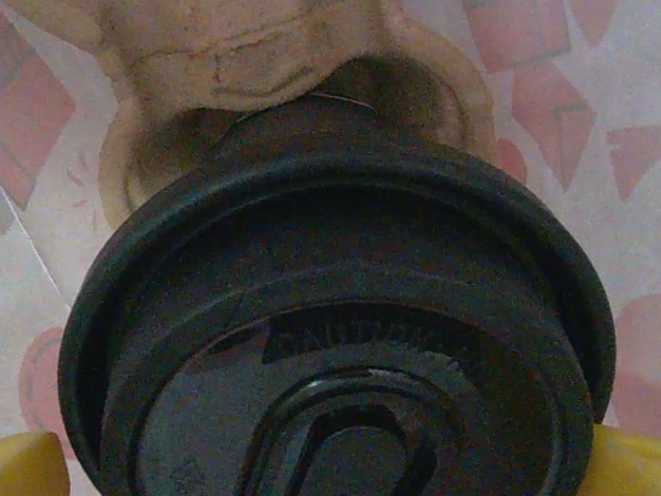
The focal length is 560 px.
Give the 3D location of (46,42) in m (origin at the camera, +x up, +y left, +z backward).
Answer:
(0.062, 0.086, -0.165)

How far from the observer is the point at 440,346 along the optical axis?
7.2cm

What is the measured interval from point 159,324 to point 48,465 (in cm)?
3.7

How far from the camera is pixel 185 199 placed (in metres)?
0.08

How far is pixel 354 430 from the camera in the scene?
75 millimetres

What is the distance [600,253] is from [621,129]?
1.86 inches

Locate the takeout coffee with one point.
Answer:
[334, 331]

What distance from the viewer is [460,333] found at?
0.07 meters

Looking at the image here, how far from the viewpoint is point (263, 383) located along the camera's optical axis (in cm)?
7.2

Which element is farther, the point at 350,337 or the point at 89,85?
the point at 89,85

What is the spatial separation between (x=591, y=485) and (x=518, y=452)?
1.6 cm

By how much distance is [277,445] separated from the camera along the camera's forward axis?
2.96 inches

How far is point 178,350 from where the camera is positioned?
0.226ft

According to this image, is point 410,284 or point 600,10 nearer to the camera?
point 410,284

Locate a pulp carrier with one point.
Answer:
[235,16]

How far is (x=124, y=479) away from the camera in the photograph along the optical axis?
3.04 inches

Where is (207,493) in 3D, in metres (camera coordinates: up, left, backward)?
(-0.035, 0.018, -0.080)

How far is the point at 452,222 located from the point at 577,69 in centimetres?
13.6
